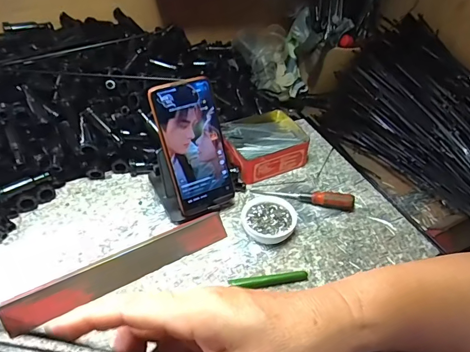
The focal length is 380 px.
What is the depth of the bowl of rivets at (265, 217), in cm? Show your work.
Edges: (240, 219), (297, 219)
Physical size across the view ≈ 7.9 cm
Size in pixels = 297 - 240 = 57 px
Depth = focal length × physical size / size in pixels = 380 × 7.9 / 57 = 52.7 cm
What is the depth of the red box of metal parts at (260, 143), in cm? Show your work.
Edges: (228, 157), (307, 135)
Physical size across the view ≈ 13.4 cm
Size in pixels = √((307 - 228)² + (157 - 135)²) = 82 px
Depth = focal length × physical size / size in pixels = 380 × 13.4 / 82 = 62.1 cm
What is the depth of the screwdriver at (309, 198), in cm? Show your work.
Edges: (250, 189), (354, 206)
Physical size across the view ≈ 15.5 cm
Size in pixels = √((354 - 250)² + (206 - 189)²) = 105 px
Depth = focal length × physical size / size in pixels = 380 × 15.5 / 105 = 56.1 cm
